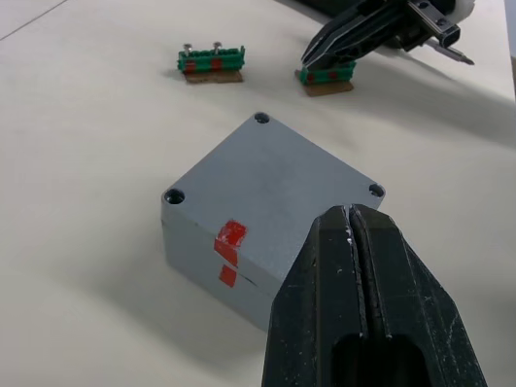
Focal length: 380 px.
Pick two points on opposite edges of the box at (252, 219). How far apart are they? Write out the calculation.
Real size ≈ 8.8 cm
Endpoints: (195, 282), (319, 147)
Size in pixels = sqrt((319 - 195)^2 + (282 - 147)^2) = 183 px
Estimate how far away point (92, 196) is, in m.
0.192
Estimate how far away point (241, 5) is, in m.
0.338
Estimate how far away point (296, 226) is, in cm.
15.9
